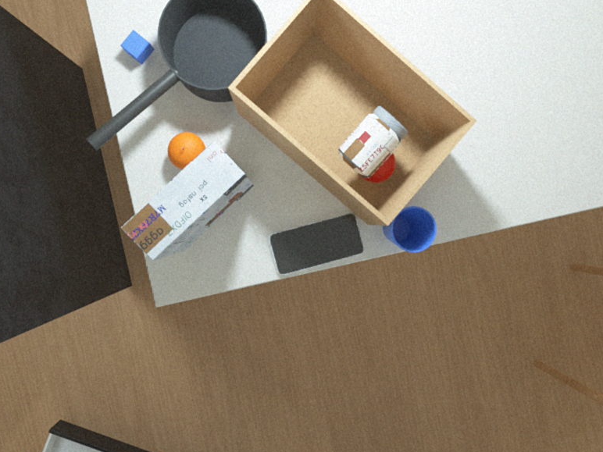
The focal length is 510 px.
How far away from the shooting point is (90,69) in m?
1.786

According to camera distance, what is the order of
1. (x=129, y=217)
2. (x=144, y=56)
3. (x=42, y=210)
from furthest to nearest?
1. (x=129, y=217)
2. (x=42, y=210)
3. (x=144, y=56)

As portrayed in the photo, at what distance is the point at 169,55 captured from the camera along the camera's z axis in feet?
2.755

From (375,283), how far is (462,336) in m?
0.378

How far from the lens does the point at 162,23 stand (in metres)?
0.794

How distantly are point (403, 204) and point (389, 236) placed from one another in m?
0.108

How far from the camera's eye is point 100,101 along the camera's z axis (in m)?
1.788

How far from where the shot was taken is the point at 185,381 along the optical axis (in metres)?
1.809

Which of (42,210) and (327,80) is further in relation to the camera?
(42,210)

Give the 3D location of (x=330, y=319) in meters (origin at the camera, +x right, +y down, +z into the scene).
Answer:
(0.103, 0.338, 1.828)

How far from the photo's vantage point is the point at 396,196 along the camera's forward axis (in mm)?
810

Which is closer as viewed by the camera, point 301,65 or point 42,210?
point 301,65

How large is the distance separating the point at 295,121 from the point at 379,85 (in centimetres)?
15.7

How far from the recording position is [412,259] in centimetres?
183.8

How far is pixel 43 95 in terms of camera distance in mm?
1400

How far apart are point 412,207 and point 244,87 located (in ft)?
1.030

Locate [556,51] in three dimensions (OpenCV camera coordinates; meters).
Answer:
(0.458, -0.314, 0.909)
